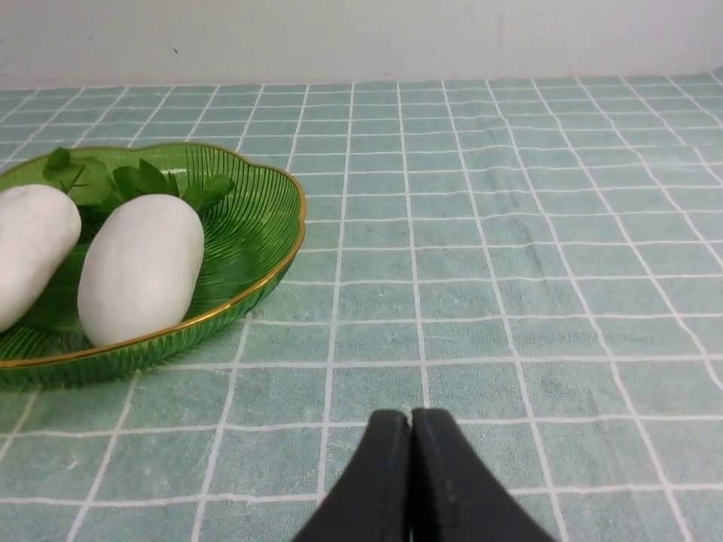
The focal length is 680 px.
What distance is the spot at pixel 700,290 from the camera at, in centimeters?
39.4 centimeters
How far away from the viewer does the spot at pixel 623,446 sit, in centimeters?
29.7 centimeters
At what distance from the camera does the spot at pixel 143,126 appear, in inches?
25.5 inches
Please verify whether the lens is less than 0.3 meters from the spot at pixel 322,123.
nope
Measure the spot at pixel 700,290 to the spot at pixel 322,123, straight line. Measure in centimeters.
37.1 centimeters
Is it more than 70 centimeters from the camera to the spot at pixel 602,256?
nope
